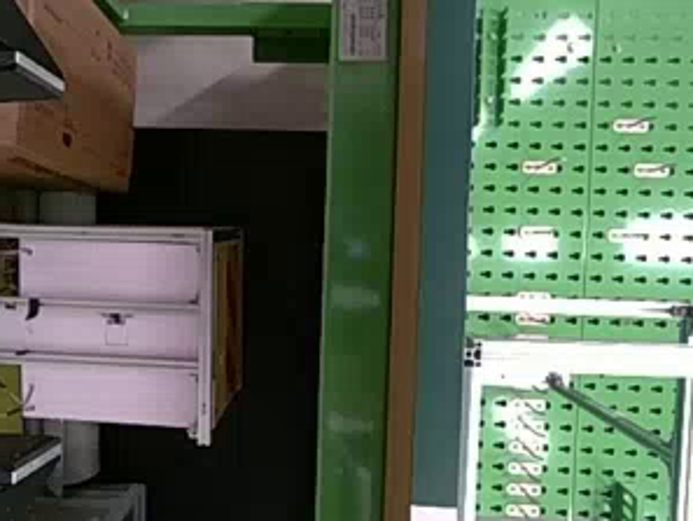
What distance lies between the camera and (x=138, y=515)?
3.748 feet

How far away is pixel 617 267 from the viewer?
3.985ft

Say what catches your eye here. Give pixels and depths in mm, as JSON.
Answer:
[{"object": "cardboard box", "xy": [68, 110], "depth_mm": 798}, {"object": "white cabinet", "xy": [113, 274], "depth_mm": 813}]

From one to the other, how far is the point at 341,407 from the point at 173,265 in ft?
1.580

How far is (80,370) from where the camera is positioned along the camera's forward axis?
81.8 cm

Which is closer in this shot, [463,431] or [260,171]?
[463,431]

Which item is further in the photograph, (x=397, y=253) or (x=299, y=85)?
(x=299, y=85)

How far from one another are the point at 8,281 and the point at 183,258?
341 millimetres

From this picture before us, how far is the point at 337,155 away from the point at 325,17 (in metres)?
0.735

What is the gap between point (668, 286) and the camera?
1.220m

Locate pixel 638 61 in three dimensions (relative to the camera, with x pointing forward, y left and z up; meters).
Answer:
(1.213, -0.658, 0.451)

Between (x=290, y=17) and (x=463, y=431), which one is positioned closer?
(x=463, y=431)

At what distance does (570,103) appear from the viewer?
47.51 inches

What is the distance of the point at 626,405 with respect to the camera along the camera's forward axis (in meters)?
1.219

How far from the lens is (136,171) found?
1.213 meters

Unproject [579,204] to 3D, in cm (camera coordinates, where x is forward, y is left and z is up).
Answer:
(120.9, -53.0, 12.8)

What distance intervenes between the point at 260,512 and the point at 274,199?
30.56 inches

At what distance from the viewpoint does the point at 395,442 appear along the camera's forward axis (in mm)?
417
